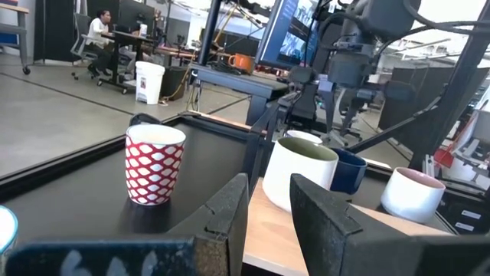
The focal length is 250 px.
How far does the hand need to go straight ahead to be even with the pink-patterned mug located at x=154, y=162 in cm?
22.3 cm
Is the pink-patterned mug located at x=154, y=162 on the gripper's right or left side?
left
